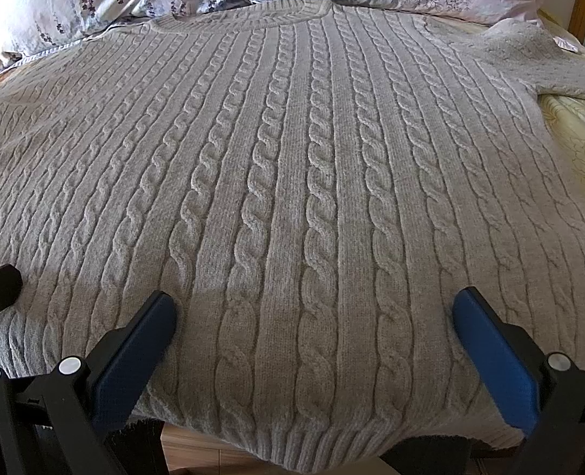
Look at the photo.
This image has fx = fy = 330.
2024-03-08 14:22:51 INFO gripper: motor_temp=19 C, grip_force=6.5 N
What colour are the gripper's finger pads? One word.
Blue
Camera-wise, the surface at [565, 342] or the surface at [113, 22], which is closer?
surface at [565, 342]
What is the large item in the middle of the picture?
It is a cable-knit sweater laid out flat.
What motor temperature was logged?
19 C
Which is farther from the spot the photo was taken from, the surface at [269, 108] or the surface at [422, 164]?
surface at [269, 108]
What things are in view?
A knit sweater, patterned fabric, blue-padded gripper fingers, wooden floor
